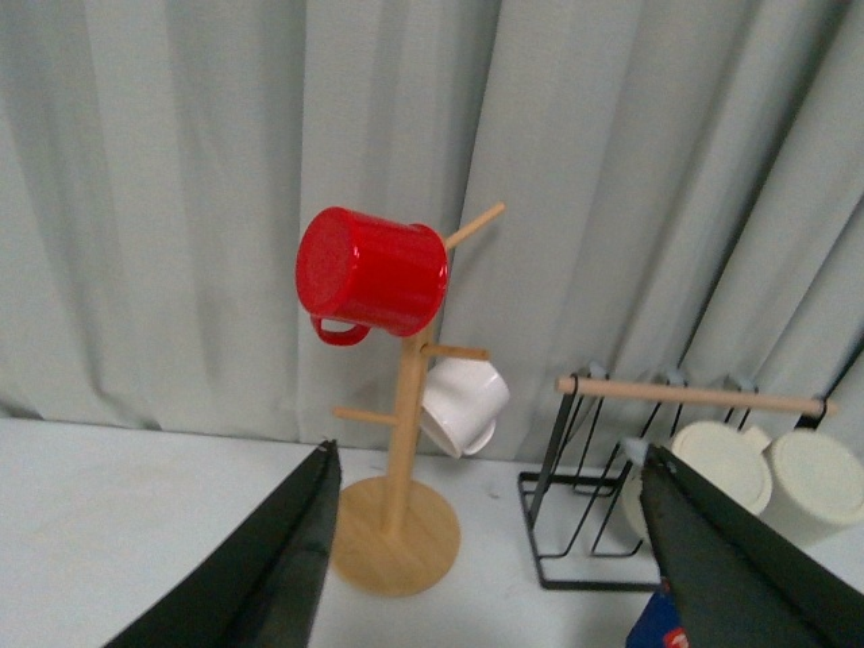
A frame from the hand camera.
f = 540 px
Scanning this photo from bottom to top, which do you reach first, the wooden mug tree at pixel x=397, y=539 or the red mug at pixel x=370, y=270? the wooden mug tree
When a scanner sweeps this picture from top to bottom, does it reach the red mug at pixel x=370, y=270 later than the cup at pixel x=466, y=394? no
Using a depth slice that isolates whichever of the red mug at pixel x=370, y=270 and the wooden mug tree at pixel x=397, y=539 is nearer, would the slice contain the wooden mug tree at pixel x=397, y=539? no
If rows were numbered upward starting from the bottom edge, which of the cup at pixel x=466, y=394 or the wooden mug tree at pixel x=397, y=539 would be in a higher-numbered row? the cup
